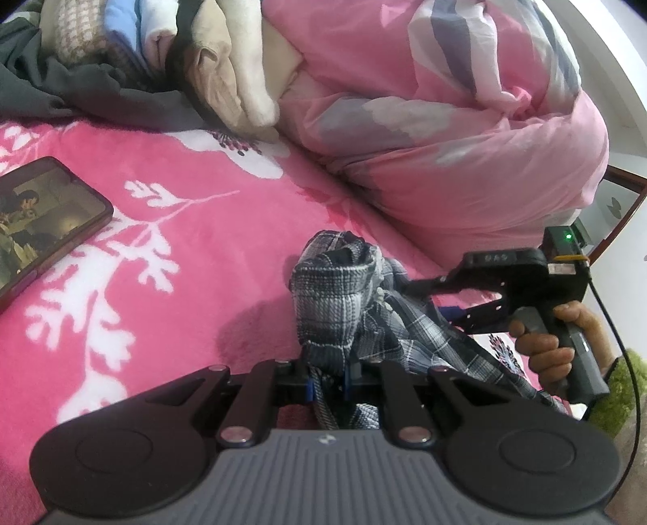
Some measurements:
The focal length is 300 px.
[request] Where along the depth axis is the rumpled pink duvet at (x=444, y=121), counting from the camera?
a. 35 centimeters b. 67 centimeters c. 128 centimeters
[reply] a
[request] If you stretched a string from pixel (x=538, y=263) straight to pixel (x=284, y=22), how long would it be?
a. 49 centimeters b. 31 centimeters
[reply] a
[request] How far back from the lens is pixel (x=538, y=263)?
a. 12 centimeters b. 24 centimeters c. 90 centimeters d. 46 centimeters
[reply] b
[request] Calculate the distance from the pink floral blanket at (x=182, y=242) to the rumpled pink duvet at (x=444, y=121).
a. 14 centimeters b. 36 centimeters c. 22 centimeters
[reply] b
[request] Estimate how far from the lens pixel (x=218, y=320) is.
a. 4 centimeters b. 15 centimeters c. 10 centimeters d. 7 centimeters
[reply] b
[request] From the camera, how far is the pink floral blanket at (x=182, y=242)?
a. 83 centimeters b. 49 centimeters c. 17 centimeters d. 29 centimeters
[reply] c
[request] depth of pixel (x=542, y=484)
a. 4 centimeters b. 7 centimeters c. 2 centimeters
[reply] a
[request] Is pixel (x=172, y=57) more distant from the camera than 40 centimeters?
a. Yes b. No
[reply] b
